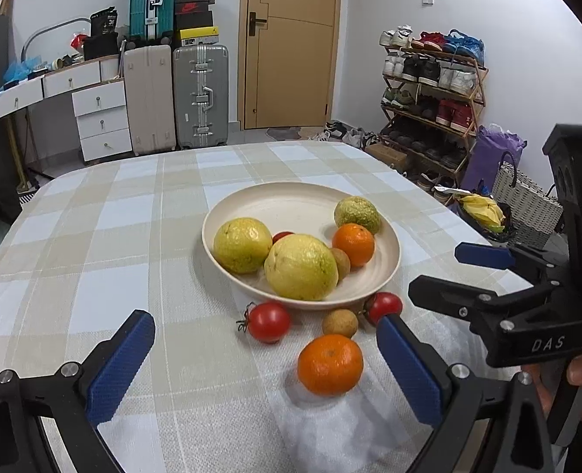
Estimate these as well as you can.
true distance point [370, 59] to point [336, 40] = 442 millimeters
camera range to point [370, 59] = 1877 millimeters
point [259, 68] z distance from camera = 1924 millimeters
